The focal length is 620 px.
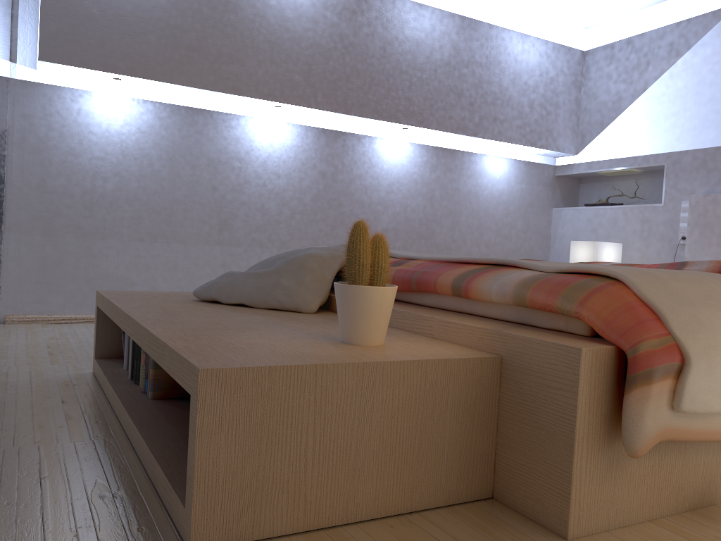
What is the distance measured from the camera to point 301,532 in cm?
112

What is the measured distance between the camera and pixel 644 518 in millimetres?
1256

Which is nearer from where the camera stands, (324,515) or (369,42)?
(324,515)

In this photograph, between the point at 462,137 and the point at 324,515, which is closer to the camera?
the point at 324,515

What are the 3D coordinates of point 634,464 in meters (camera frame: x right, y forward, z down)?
(0.54, 1.23, 0.38)

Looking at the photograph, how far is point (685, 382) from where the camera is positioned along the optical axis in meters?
1.18

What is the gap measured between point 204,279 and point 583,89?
11.0 ft

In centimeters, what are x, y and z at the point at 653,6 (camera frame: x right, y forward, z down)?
(210, 448, -189)

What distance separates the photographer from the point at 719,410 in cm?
124

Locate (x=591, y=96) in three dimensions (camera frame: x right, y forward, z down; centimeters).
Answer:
(183, 493, -137)

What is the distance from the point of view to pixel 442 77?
4.36 m

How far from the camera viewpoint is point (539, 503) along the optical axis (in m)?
1.22

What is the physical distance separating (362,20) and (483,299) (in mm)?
3047

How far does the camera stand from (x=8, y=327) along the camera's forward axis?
3255 millimetres

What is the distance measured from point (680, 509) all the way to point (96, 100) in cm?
341

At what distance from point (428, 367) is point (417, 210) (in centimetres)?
343

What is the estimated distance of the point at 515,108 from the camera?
4.70 metres

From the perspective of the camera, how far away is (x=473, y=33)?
4.47m

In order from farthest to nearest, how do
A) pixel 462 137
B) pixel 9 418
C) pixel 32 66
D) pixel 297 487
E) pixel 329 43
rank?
1. pixel 462 137
2. pixel 329 43
3. pixel 32 66
4. pixel 9 418
5. pixel 297 487

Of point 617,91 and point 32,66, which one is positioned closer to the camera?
point 32,66

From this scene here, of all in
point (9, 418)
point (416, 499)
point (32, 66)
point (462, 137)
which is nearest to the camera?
point (416, 499)

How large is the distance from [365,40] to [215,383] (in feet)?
11.4

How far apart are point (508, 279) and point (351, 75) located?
113 inches
